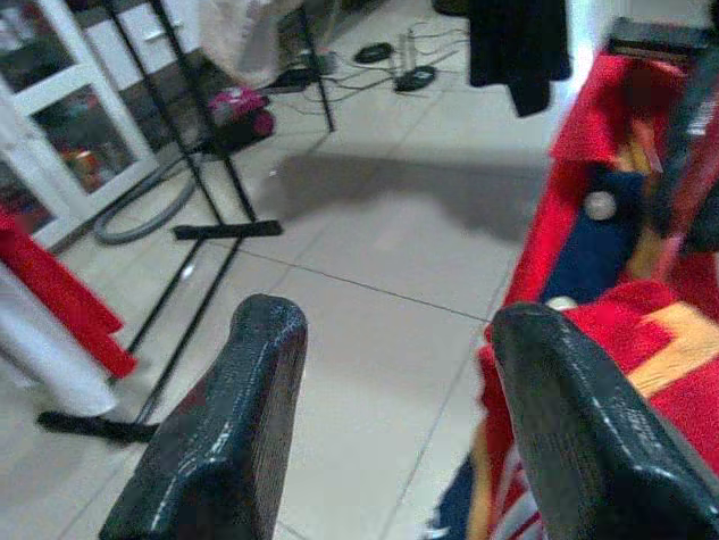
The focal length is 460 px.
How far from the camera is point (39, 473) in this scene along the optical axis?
917 mm

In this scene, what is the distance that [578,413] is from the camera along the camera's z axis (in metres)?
0.066

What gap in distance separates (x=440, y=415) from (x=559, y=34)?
673 mm

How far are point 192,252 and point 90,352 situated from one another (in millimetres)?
511

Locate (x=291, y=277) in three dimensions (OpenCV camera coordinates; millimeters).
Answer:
(-174, 22, 1178)

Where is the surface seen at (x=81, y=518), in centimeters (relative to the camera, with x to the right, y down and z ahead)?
(-50.7, 45.4, 83.9)

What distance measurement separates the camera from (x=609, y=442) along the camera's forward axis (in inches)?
2.36

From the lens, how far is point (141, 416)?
953mm

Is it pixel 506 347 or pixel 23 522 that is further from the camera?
pixel 23 522

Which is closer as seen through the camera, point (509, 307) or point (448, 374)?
point (509, 307)

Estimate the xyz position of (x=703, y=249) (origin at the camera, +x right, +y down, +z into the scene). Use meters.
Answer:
(0.112, -0.007, 0.149)

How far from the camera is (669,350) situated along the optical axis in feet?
0.427

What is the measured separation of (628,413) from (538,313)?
2.8 cm

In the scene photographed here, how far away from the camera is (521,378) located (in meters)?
0.089

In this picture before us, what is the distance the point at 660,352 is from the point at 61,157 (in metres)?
1.616

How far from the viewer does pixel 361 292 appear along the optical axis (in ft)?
3.595

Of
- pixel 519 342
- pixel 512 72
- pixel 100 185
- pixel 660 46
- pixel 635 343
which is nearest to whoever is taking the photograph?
pixel 519 342

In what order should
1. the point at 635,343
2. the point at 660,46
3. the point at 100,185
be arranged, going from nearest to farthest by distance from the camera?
the point at 635,343 < the point at 660,46 < the point at 100,185

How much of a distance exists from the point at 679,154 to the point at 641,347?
72 mm

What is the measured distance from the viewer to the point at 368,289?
1101mm

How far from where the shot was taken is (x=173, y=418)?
0.210ft

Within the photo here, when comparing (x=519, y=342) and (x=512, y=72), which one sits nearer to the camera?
(x=519, y=342)

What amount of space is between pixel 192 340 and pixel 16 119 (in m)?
0.810
